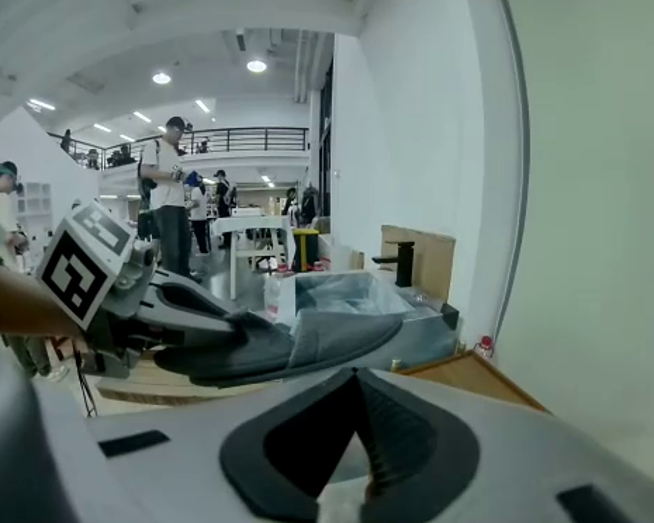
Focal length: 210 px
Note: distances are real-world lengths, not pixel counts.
(1) What's the length of the vector from the spot at [369, 82] to the spot at [263, 276]? Reply in plain English.
Solution: Straight-line distance, the spot at [369, 82] to the spot at [263, 276]: 2.31 metres.
(2) The spot at [211, 142] closer than 3.8 metres to the lens?
Solution: Nope.
(3) Less than 1.3 metres from the camera: is that where the spot at [494, 295] is?
Solution: Yep.
(4) distance the spot at [314, 197] and the spot at [262, 279]
Reply in plain English.
Solution: The distance of the spot at [314, 197] from the spot at [262, 279] is about 2.99 metres.
(5) How much more remote from the camera is the spot at [314, 197] than the spot at [262, 279]? Reply in plain English.
Solution: From the camera, the spot at [314, 197] is more distant than the spot at [262, 279] by 2.39 metres.
